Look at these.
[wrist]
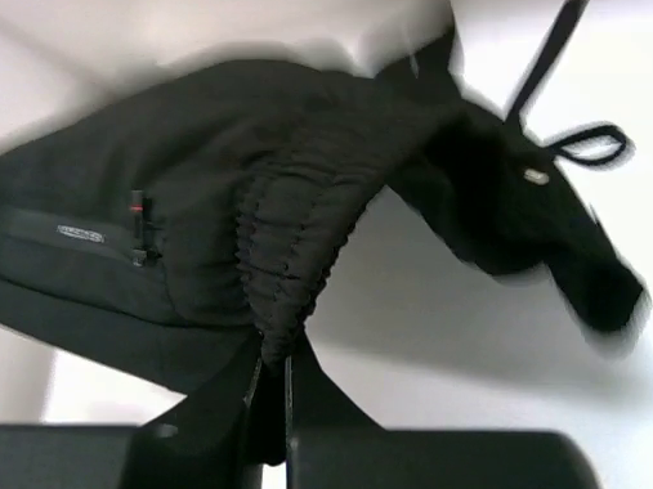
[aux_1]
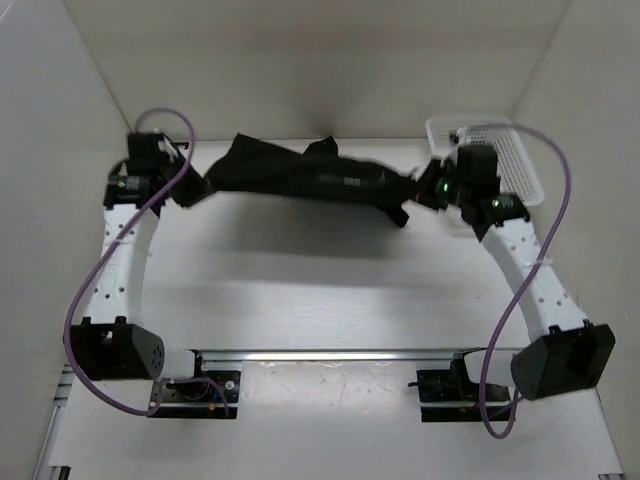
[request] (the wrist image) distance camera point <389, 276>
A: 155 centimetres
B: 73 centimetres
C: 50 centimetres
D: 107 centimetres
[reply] C: 50 centimetres
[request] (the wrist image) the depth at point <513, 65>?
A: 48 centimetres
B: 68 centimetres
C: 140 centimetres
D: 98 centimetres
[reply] A: 48 centimetres
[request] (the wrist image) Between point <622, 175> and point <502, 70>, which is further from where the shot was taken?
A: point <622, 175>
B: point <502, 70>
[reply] B: point <502, 70>
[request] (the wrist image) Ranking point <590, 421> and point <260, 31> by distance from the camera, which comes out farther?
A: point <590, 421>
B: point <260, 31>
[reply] B: point <260, 31>
